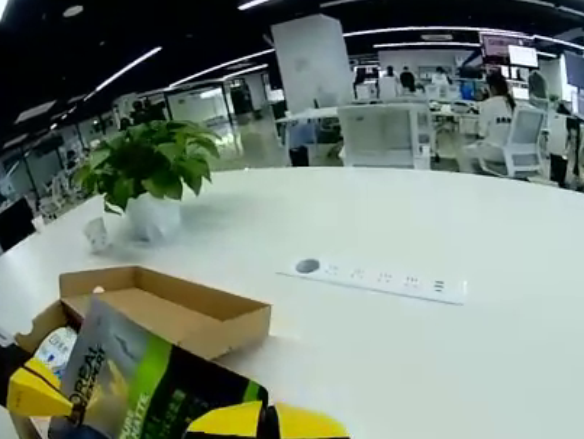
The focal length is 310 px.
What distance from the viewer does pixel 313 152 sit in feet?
13.848

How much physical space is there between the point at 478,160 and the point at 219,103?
502.8cm

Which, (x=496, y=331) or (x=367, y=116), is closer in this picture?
(x=496, y=331)

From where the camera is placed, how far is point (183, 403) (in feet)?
0.401

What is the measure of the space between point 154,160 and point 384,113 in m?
1.428

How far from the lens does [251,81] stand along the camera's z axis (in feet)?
18.879

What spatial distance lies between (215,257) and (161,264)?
0.412 feet

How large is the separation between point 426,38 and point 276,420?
699.5 centimetres

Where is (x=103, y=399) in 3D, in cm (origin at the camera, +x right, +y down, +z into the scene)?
(-11.3, 10.5, 13.4)

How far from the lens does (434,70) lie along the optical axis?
17.585ft

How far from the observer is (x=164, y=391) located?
12.7 cm

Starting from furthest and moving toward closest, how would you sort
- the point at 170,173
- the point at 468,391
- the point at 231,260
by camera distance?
the point at 170,173
the point at 231,260
the point at 468,391

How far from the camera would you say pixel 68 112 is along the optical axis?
16.241 ft

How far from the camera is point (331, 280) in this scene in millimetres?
457

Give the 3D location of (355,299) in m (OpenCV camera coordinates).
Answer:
(0.089, 0.108, 0.405)

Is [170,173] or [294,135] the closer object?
[170,173]

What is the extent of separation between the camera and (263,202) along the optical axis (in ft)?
2.725

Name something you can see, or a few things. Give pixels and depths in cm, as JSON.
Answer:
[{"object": "white power strip", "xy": [374, 277], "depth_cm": 44.2}, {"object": "white table", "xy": [483, 367], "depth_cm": 25.6}, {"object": "potted plant", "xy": [147, 171], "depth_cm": 64.5}]
